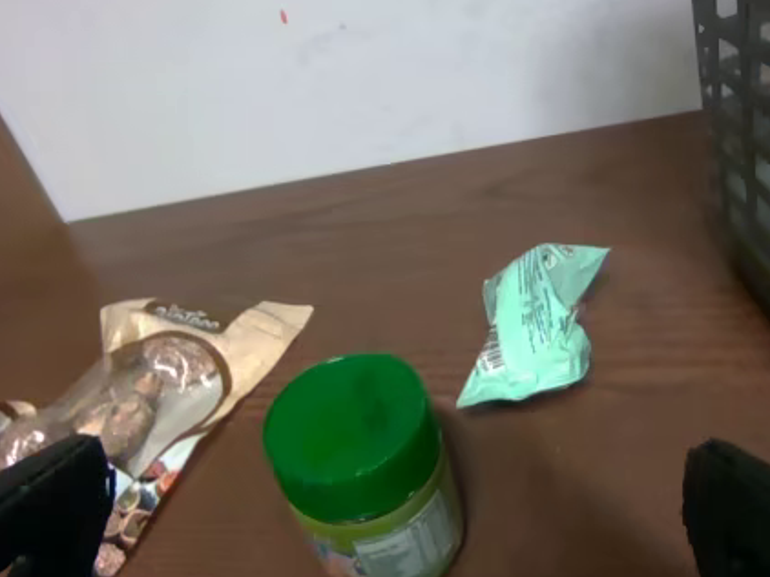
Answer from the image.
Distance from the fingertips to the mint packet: 21.0 centimetres.
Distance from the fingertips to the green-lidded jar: 12.3 centimetres.
